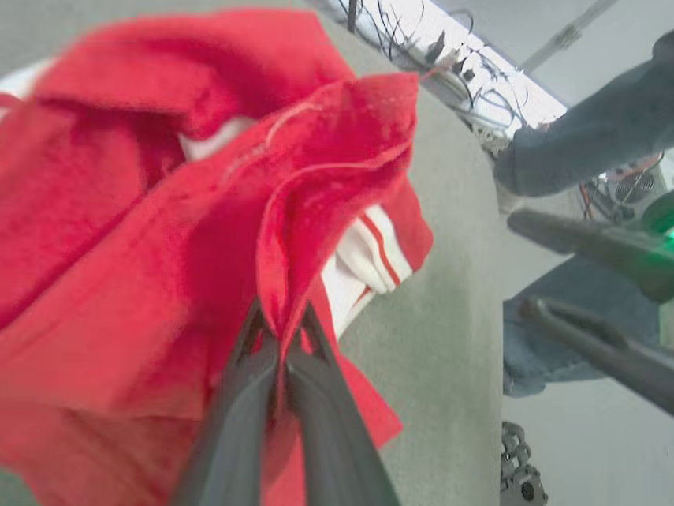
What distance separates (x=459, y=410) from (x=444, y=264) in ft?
0.33

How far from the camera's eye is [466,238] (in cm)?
32.8

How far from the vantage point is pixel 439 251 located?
30.0 centimetres

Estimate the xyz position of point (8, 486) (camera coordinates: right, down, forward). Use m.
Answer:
(-0.111, 0.080, 0.116)

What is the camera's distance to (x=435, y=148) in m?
0.36

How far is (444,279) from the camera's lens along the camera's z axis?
0.29m

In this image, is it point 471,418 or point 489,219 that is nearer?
point 471,418

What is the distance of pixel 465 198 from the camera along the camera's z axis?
1.159 feet

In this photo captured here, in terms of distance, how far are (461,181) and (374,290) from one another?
185mm

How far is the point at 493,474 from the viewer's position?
0.26 meters

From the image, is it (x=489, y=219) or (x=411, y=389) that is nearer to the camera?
(x=411, y=389)

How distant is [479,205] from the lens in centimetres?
36.4

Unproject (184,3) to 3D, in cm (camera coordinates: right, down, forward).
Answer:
(-11.2, -18.4, 26.3)

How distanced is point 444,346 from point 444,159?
0.18m

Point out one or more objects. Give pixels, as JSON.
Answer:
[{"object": "crumpled red jersey-style garment", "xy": [100, 266]}]

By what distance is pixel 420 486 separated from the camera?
0.21 meters

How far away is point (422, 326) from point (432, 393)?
0.04 m
